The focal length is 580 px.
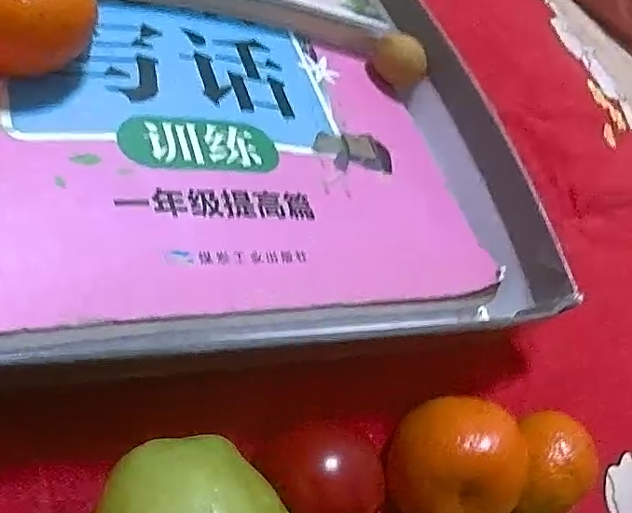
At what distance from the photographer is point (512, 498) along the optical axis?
0.15 meters

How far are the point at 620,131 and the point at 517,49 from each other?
118 mm

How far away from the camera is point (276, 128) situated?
191 millimetres

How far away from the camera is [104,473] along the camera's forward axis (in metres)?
0.11

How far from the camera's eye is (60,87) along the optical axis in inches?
5.98

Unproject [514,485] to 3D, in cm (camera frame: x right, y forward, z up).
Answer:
(5.9, 14.8, -6.1)

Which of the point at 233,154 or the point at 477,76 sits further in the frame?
the point at 477,76

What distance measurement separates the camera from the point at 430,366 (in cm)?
18.2

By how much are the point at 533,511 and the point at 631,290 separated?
0.629 ft

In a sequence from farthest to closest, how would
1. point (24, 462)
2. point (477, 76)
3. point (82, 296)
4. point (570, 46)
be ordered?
point (570, 46), point (477, 76), point (82, 296), point (24, 462)

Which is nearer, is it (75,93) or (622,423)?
(75,93)

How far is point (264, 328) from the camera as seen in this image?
0.15 m

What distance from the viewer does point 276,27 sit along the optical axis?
0.738ft

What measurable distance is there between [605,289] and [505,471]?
173 mm

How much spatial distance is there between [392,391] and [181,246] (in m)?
0.07

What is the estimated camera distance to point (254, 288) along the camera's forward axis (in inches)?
6.02

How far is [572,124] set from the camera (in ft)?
1.17

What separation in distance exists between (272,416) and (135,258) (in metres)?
0.05

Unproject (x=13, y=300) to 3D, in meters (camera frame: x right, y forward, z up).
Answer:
(-0.067, 0.115, -0.008)

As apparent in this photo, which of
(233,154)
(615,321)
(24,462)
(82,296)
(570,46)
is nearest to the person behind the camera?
(24,462)

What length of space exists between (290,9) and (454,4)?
0.546 ft

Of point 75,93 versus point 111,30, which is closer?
point 75,93

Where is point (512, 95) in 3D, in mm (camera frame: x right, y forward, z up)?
(118, 321, 100)
